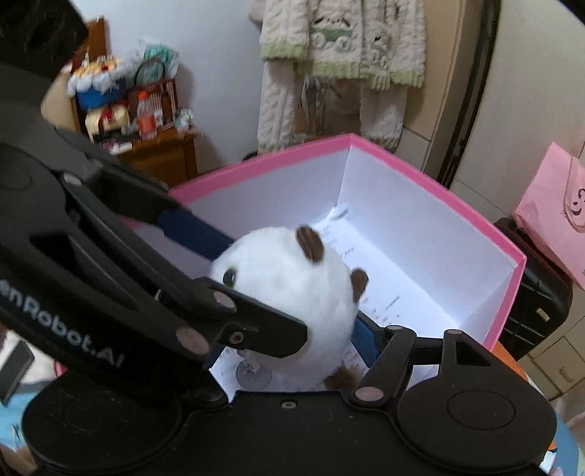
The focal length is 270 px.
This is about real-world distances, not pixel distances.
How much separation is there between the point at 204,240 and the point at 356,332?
0.095m

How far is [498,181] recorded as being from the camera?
63.7 cm

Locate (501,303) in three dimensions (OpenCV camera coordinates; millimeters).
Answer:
(146, 33, 143)

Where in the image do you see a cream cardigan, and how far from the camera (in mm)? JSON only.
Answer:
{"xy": [344, 55], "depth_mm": 610}

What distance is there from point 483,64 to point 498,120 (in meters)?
0.195

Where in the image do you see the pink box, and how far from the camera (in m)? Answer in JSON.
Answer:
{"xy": [431, 183], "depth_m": 0.211}

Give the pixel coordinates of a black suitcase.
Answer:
(538, 304)

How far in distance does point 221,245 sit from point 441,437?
0.143 meters

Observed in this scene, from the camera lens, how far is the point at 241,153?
1443 millimetres

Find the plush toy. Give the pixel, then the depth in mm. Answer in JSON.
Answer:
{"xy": [289, 289], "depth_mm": 105}

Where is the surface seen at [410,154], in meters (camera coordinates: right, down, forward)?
(0.505, -0.414, 0.995)

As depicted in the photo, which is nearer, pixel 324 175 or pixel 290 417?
pixel 290 417

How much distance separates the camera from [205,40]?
35.47 inches

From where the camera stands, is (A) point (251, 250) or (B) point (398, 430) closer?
(B) point (398, 430)

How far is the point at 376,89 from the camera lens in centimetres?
75.0

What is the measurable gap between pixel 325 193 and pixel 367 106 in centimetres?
84.0

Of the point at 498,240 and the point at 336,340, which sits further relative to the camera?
the point at 498,240

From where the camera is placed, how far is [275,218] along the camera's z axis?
261mm

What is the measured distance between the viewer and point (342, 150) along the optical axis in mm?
260

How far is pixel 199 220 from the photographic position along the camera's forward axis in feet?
0.477

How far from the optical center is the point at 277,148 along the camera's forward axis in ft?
2.788
